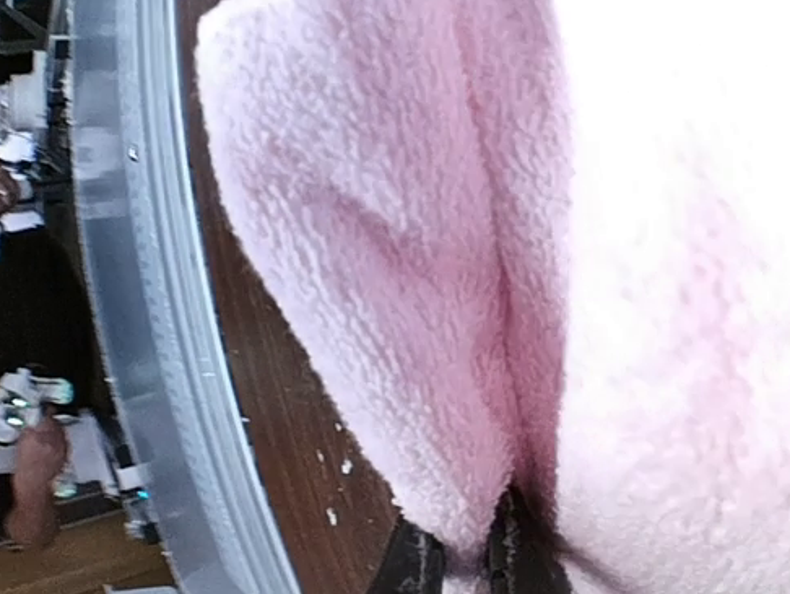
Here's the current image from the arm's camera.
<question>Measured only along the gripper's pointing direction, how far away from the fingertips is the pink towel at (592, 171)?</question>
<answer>1.0 cm</answer>
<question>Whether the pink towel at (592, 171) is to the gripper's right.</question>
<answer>yes</answer>
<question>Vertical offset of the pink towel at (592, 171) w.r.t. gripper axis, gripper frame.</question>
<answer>6.2 cm up</answer>
